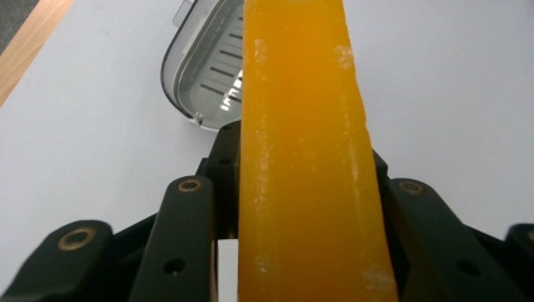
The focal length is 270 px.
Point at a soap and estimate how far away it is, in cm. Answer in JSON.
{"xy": [302, 156], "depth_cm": 7.4}
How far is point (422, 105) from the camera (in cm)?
23.2
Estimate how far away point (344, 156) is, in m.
0.074
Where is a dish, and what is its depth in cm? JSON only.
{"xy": [205, 69], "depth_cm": 22.5}
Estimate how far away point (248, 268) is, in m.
0.064
